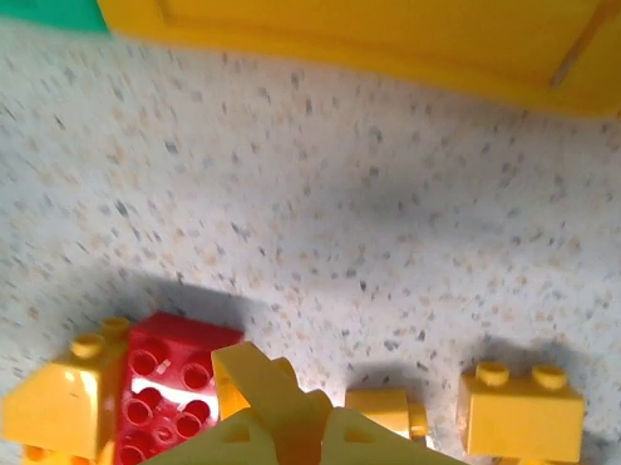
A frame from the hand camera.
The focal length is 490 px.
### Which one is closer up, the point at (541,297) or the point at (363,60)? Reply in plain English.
The point at (363,60) is closer to the camera.

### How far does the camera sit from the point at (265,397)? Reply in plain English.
Maybe 9.0 cm.

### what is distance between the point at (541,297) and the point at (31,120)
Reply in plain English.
I'd say 17.0 cm.

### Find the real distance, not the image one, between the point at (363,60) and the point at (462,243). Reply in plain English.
Just about 6.5 cm.

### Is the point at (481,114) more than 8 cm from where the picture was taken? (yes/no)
Yes

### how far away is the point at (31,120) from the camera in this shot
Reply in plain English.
Estimated at 15.8 cm.

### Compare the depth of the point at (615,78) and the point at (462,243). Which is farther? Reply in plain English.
The point at (462,243).

